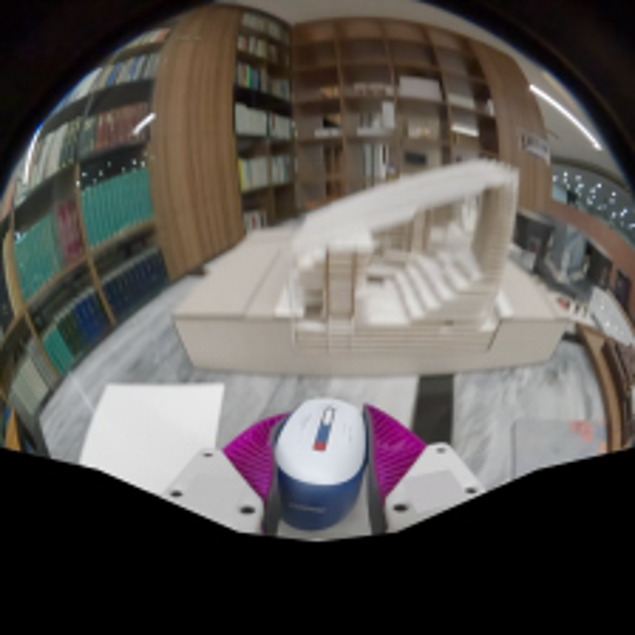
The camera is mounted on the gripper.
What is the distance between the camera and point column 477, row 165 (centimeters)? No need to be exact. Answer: approx. 22 cm
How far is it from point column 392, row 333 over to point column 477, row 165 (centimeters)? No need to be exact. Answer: approx. 25 cm
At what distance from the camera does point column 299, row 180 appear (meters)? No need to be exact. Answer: approx. 2.47 m
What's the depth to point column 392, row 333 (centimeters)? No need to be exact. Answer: approx. 25 cm
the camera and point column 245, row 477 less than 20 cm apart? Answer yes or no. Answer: yes
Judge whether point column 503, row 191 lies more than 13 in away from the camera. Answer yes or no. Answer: no
